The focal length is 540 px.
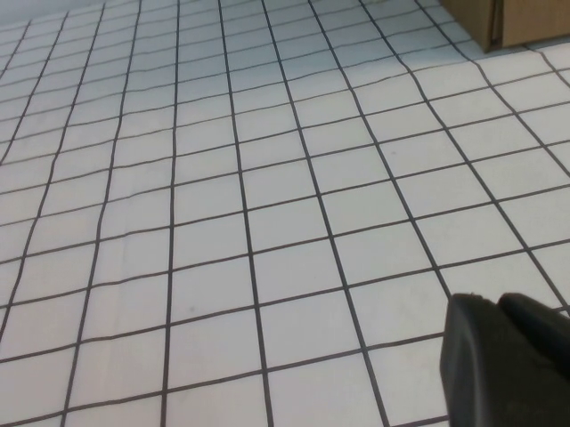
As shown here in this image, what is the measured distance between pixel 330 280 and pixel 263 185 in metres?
0.097

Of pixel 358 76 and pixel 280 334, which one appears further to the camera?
pixel 358 76

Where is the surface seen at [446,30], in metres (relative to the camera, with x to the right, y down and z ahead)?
(0.145, -0.165, 0.472)

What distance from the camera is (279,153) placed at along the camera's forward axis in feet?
1.250

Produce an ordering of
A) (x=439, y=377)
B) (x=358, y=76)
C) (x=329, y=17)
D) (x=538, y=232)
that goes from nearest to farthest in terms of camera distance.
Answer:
(x=439, y=377), (x=538, y=232), (x=358, y=76), (x=329, y=17)

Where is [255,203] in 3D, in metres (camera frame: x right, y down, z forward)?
(-0.016, -0.011, 0.346)

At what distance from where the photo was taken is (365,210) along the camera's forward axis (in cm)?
32.4

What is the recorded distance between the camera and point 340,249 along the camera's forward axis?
30.3cm

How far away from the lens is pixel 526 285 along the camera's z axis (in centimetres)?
26.6

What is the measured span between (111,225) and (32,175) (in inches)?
4.09

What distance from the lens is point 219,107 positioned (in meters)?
0.442

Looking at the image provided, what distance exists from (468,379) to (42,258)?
11.96 inches

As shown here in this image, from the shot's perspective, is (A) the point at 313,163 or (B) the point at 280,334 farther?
(A) the point at 313,163

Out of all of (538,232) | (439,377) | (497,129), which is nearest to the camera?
(439,377)

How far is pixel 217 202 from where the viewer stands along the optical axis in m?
0.352

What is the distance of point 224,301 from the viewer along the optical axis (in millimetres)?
290

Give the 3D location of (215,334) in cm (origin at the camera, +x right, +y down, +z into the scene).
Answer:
(-3.3, 5.8, 27.4)

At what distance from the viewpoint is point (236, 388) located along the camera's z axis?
25.0 centimetres

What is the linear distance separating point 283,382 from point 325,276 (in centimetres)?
6.5

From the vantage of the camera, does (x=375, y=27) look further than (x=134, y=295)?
Yes

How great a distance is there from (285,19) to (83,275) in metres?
0.350

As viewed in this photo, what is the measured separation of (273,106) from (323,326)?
0.218m

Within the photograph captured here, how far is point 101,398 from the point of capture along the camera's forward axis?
0.258 m
